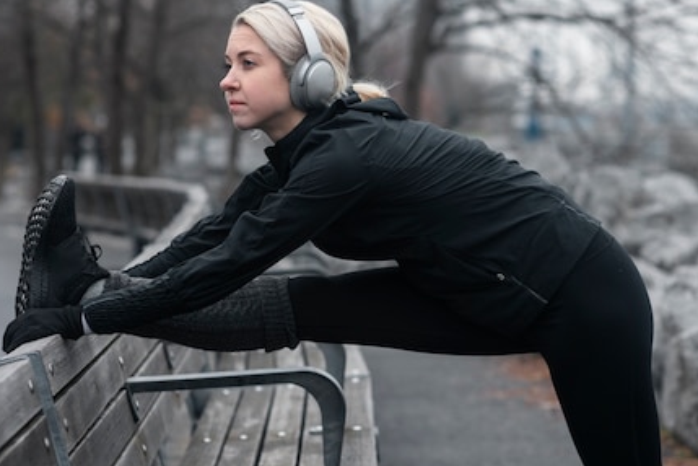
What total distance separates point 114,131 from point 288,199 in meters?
26.7

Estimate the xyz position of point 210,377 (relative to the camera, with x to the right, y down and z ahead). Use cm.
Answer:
(-41, 43, 470)

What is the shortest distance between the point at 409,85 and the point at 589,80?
8.22 ft

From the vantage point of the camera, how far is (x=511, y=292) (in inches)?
151

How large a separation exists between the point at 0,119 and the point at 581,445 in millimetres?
56672

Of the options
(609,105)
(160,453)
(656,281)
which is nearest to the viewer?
(160,453)

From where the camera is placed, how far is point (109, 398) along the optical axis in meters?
4.45

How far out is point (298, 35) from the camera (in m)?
3.97

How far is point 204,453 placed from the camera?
5668 mm

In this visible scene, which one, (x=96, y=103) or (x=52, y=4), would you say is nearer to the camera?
(x=52, y=4)

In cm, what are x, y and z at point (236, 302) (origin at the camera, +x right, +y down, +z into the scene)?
(-30, 18, 421)

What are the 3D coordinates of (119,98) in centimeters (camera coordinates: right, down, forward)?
(-434, -254, 3015)

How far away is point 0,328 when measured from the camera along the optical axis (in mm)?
13143

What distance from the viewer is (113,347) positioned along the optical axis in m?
4.68

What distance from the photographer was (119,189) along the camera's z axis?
58.7ft

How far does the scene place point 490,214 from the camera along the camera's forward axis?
3.84 m

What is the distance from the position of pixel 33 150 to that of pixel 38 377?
3636 cm

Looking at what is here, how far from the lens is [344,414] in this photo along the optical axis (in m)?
4.90

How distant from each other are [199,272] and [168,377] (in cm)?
98

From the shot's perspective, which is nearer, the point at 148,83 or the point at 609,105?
the point at 609,105

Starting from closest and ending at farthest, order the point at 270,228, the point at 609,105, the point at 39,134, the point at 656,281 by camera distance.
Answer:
the point at 270,228 < the point at 656,281 < the point at 609,105 < the point at 39,134

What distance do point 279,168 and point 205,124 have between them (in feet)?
213

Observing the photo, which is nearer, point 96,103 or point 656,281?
point 656,281
